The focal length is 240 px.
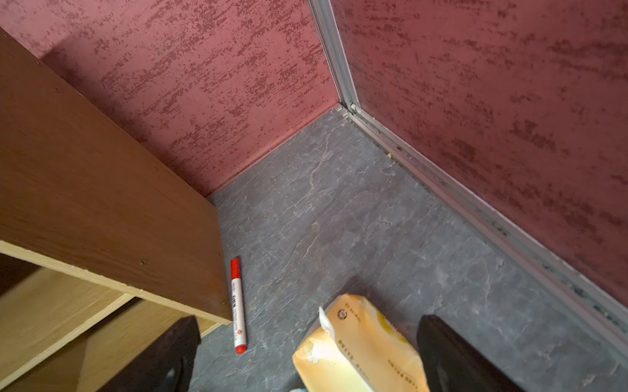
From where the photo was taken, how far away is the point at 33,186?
0.20 meters

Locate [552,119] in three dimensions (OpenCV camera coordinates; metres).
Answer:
(0.197, -0.059, 0.205)

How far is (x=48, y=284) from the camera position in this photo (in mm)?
320

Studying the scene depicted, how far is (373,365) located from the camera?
0.25 metres

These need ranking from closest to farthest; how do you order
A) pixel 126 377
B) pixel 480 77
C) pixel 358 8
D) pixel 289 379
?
pixel 126 377, pixel 480 77, pixel 289 379, pixel 358 8

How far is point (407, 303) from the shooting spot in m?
0.31

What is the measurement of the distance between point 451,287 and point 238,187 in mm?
447

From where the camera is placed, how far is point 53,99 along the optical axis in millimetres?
267

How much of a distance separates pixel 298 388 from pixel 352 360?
82 millimetres

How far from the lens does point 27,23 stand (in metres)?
0.33

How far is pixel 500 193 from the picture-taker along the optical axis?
1.020 feet

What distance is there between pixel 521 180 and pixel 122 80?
1.983 ft

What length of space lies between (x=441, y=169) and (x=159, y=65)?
1.706 ft

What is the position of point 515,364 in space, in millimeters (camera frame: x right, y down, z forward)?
(198, 155, 242)

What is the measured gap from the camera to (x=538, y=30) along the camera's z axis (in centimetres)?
18.0

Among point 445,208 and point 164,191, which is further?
point 164,191

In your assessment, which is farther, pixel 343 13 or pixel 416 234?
pixel 343 13

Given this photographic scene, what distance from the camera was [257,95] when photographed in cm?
51.3

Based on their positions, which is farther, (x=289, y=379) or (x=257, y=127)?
(x=257, y=127)

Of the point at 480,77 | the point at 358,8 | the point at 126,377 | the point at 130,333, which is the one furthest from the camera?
the point at 130,333

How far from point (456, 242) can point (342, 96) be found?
0.41 m

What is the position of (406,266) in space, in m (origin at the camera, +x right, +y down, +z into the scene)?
(0.126, 0.090, 0.330)

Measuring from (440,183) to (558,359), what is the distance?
0.753 ft
